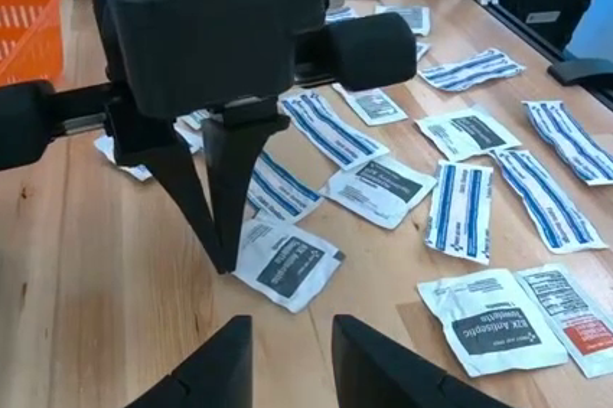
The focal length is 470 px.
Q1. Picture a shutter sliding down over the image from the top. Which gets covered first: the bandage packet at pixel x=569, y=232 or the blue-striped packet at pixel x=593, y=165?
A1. The blue-striped packet.

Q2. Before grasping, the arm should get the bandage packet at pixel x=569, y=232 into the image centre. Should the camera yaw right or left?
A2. Right.

